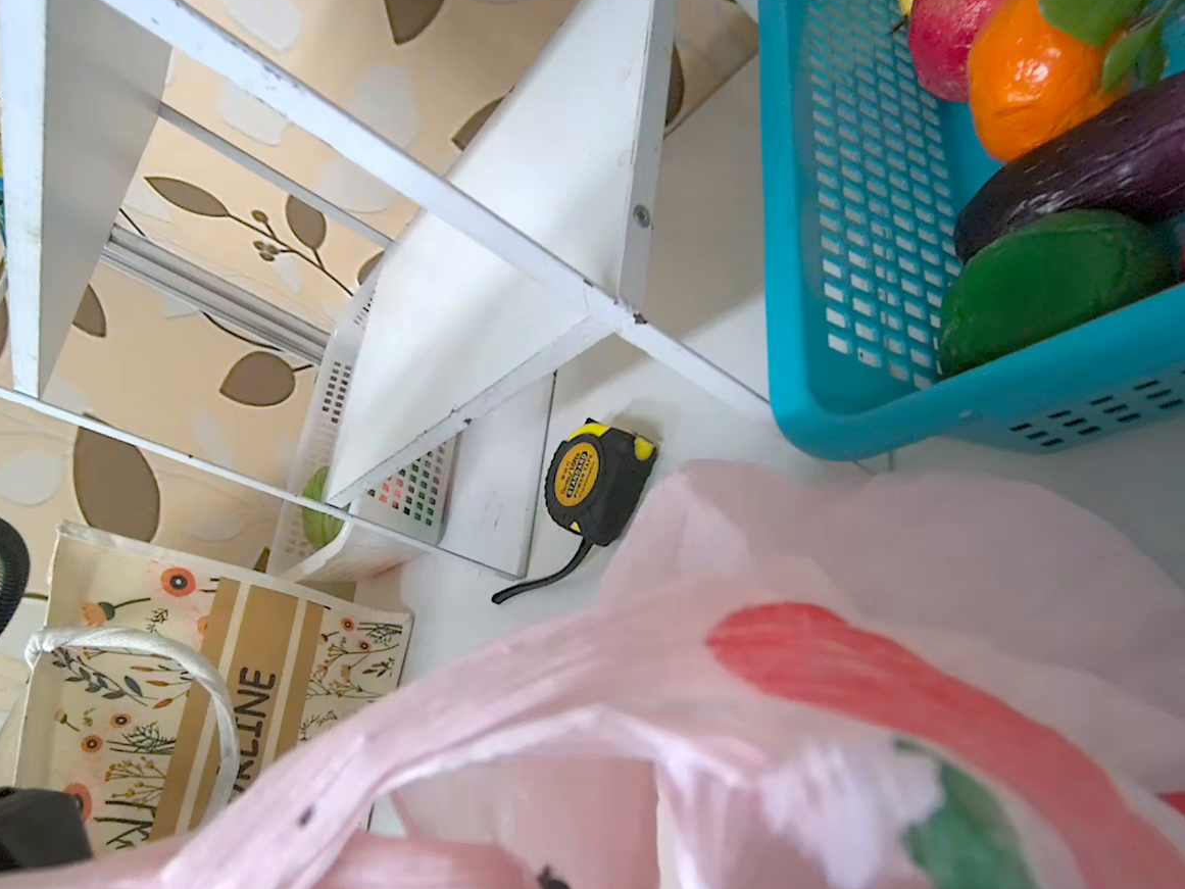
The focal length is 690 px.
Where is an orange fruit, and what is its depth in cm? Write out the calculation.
Pixel: (1035, 69)
Edge pixels: (994, 11), (1064, 131)
Span in the image = sqrt((1064 - 994)^2 + (131 - 11)^2) = 139 px
Real span ≈ 5.0 cm
Distance from the camera = focal length * real span / span in the image = 690 * 5.0 / 139 = 24.8 cm
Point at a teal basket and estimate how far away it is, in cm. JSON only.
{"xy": [879, 162], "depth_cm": 28.9}
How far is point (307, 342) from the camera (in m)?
0.923
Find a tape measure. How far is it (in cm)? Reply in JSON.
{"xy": [599, 468], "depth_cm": 43.0}
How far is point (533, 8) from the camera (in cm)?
51.9
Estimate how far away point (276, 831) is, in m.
0.087
